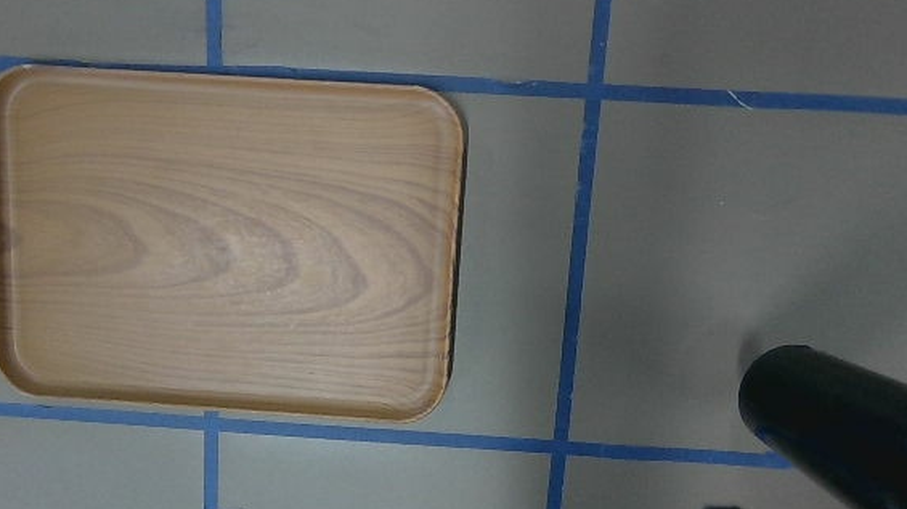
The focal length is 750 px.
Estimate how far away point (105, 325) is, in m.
0.509
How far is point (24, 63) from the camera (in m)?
0.482
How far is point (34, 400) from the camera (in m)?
0.519
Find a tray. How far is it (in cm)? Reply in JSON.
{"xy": [215, 241], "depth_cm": 49.6}
